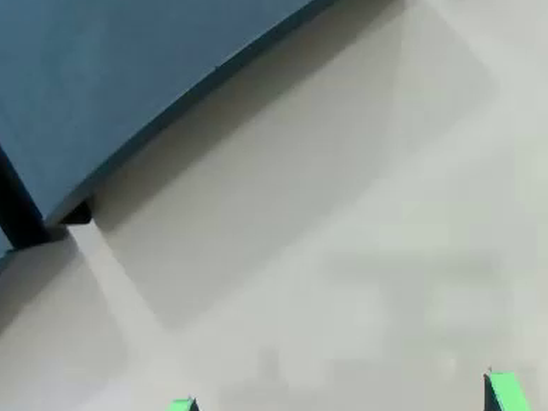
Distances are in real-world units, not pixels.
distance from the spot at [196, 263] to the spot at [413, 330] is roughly 12 centimeters
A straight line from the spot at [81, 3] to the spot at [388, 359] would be 23 centimeters long.
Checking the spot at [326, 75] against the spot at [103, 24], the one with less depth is the spot at [103, 24].
